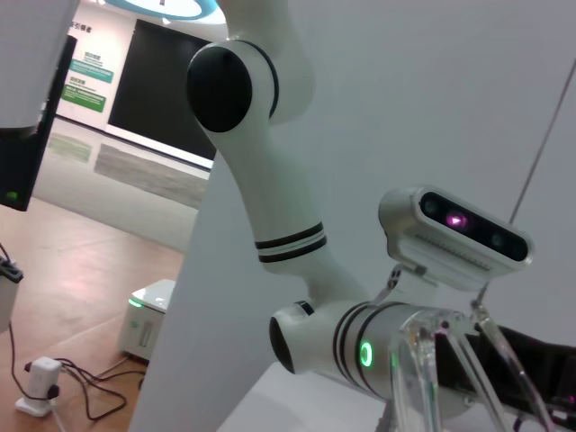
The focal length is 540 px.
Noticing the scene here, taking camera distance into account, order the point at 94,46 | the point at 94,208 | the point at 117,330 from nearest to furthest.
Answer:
the point at 117,330
the point at 94,208
the point at 94,46

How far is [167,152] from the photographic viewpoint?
448.2 cm

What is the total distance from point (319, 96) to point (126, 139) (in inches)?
159.96

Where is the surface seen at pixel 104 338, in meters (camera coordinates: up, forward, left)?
(-0.440, 2.014, 0.694)

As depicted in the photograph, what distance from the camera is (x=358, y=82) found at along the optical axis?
0.668 meters

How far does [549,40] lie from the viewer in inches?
24.36

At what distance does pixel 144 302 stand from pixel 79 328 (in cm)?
33.5

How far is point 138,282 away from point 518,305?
2227 mm

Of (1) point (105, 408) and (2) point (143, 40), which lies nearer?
(1) point (105, 408)

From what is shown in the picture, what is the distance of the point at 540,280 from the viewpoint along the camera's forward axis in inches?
25.34

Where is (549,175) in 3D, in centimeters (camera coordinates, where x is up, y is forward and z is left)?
(4.9, 63.2, -29.3)

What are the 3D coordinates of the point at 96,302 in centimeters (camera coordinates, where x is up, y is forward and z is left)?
(-34.7, 226.5, 81.5)

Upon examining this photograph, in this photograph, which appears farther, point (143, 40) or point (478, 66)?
point (143, 40)

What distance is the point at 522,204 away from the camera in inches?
25.23

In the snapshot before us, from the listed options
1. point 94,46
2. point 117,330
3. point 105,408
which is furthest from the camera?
point 94,46

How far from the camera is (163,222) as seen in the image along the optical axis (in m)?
3.583

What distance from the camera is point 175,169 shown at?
4.352 metres

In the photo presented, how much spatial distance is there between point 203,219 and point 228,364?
201mm

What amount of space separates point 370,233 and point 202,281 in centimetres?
23.8

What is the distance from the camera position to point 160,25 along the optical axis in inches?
179.17

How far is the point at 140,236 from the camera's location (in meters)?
3.363

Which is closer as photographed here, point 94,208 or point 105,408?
point 105,408

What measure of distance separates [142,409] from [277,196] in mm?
490
